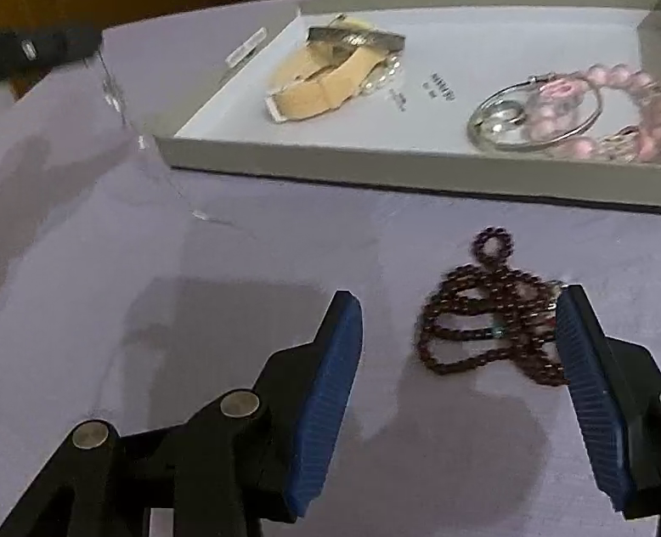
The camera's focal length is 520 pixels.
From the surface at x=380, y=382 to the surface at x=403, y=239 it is 6.6 cm.
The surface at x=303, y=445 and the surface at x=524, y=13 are 32.2 cm apart.
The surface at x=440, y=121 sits 25.9 cm from the camera.
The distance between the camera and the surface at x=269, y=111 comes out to 31.4 cm.
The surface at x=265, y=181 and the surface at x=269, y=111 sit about 6.7 cm from each other.
